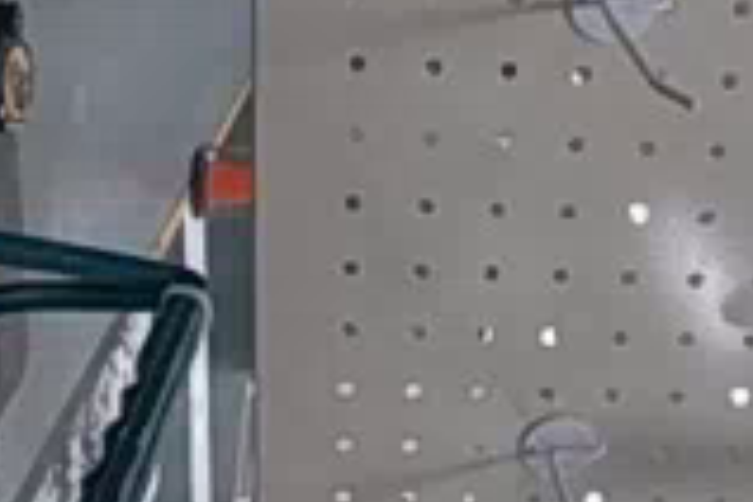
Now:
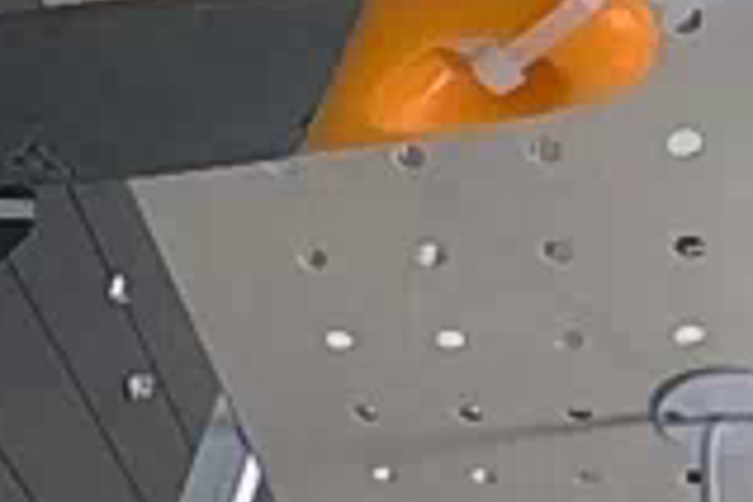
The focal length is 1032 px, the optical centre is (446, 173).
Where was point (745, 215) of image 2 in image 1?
out of view
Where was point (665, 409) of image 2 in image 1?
out of view
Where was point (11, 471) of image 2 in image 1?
out of view
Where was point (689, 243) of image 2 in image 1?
out of view
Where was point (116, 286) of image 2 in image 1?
out of view
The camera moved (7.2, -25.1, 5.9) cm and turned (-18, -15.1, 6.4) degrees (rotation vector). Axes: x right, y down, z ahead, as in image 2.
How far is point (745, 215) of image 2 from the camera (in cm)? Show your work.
Same point in image 1: out of view, so can't triangulate
Depth by eye ~ 21.9 cm
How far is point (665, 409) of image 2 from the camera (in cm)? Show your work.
Same point in image 1: out of view, so can't triangulate
Depth by eye ~ 26.2 cm
